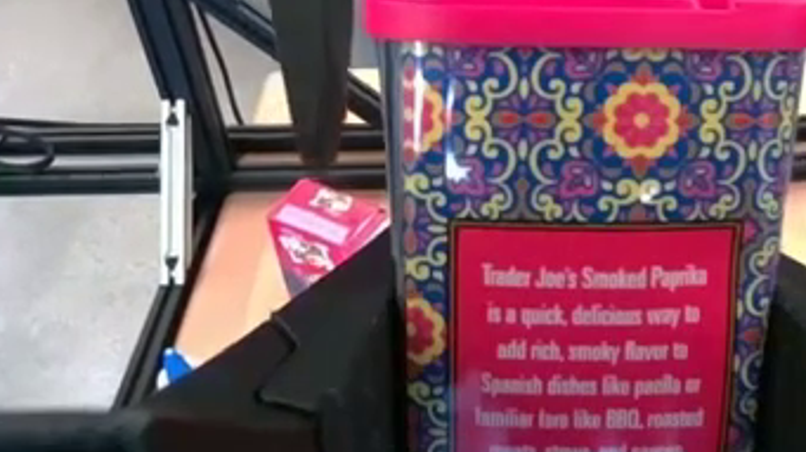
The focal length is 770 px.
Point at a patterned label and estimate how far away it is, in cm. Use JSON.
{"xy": [589, 332], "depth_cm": 7.8}
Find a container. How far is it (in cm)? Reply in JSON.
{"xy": [596, 81], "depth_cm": 7.2}
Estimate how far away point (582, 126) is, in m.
0.073
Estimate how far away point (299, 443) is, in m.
0.056
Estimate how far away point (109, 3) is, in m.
2.565
